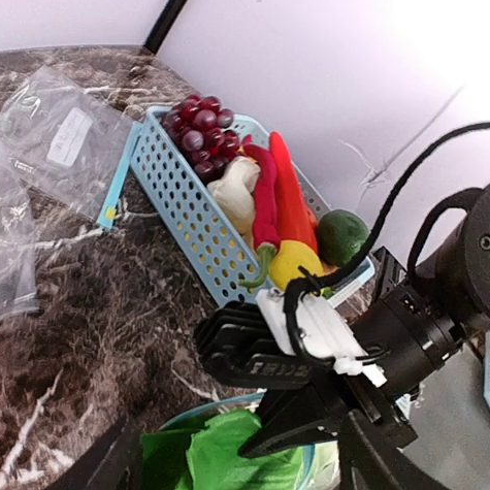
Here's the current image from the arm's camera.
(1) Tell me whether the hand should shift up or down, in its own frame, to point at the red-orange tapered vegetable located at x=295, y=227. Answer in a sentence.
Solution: You'd move down.
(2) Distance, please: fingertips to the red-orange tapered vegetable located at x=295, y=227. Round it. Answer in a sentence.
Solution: It's 0.32 metres.
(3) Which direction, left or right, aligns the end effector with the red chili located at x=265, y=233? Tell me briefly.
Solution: Easy: right.
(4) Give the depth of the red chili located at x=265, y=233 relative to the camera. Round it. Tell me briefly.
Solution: Roughly 0.32 metres.
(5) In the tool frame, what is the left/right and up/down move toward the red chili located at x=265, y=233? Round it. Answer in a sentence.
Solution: Move the gripper 0.03 metres right and 0.03 metres down.
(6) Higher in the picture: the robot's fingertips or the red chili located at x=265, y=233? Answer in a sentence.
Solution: In the picture, the red chili located at x=265, y=233 appears higher than the robot's fingertips.
